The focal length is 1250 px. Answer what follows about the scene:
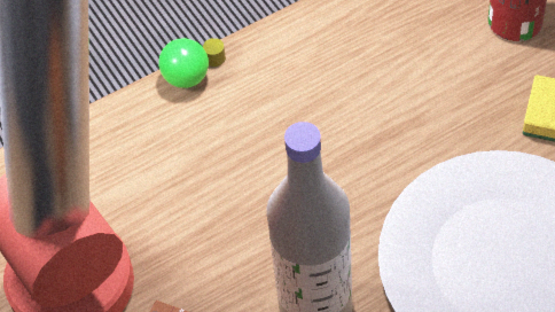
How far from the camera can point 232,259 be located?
1329mm

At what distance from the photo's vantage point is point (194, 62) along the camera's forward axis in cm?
142.3

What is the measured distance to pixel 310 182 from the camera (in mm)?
1076

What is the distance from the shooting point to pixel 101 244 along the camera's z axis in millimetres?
1202

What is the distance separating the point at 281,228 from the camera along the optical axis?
3.673 ft

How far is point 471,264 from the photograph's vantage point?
1.302m

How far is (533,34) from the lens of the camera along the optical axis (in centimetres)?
146.5
